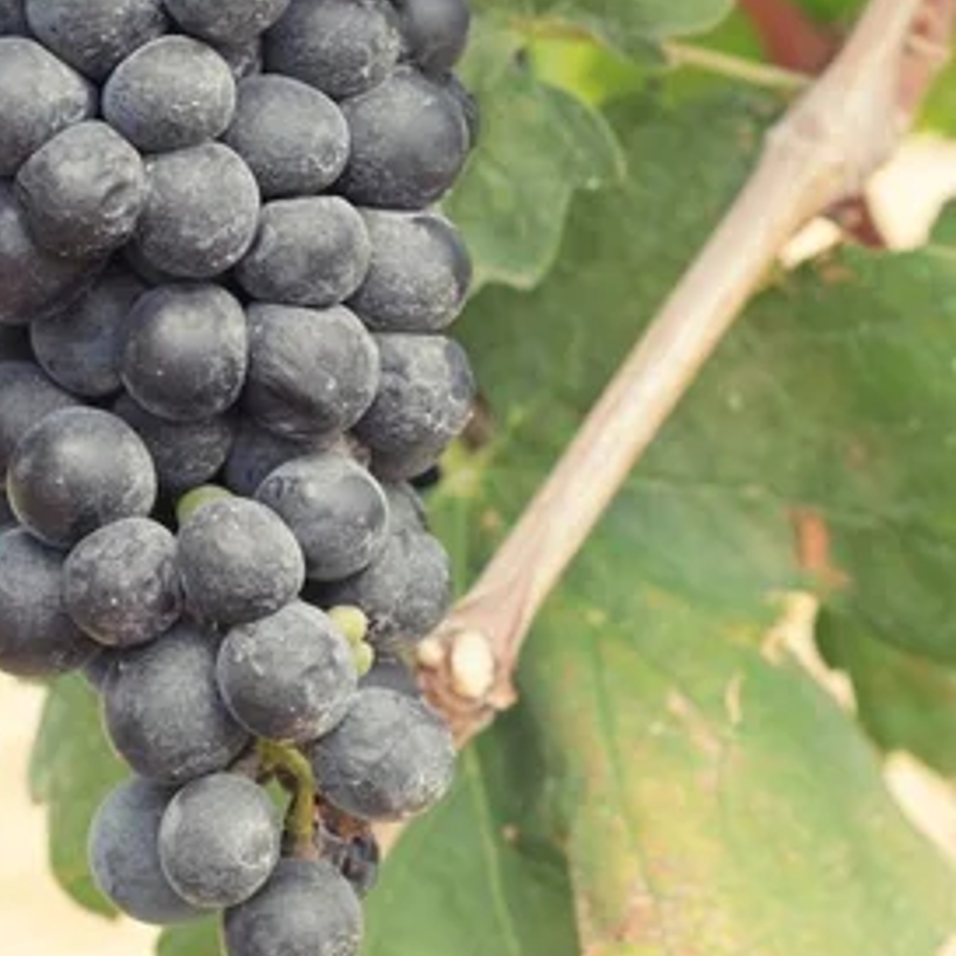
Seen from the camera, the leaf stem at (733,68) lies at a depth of 0.488 meters.
